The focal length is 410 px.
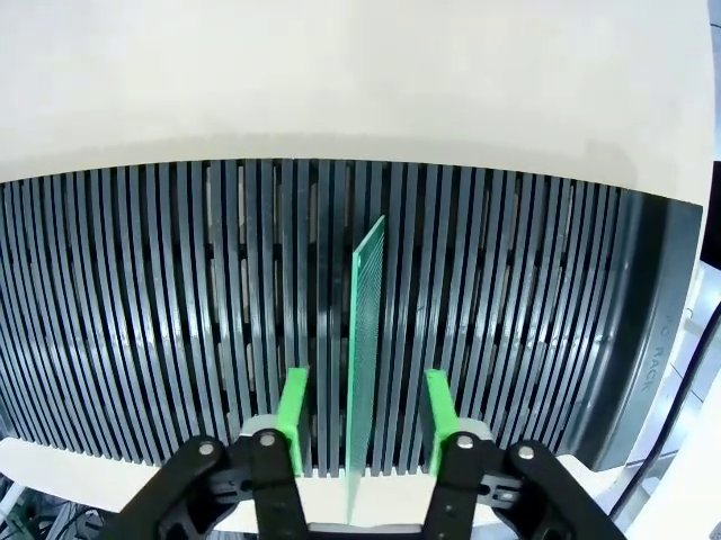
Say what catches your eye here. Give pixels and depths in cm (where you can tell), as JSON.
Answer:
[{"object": "board", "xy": [366, 294]}, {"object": "rack", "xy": [169, 294], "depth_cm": 18.1}]

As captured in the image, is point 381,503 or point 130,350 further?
point 381,503

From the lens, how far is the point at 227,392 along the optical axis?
0.674 ft

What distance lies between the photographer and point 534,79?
0.18 meters

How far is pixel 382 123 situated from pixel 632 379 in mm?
203

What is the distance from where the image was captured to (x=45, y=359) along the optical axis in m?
0.18

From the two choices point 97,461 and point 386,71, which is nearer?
point 386,71

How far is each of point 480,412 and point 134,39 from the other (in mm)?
281

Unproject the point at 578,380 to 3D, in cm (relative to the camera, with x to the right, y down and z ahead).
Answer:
(13.4, 6.2, 21.8)

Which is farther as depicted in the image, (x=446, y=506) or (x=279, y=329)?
(x=279, y=329)

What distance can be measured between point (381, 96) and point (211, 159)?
88 millimetres

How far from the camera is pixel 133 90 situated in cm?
16.7

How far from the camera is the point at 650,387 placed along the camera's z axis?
0.20 m

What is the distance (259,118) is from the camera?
179mm

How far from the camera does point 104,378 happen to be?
0.632 feet

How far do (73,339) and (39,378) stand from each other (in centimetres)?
4.8

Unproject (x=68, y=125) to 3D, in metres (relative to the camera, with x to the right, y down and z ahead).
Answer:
(-0.159, -0.085, 0.167)

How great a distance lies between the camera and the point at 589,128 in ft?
0.63
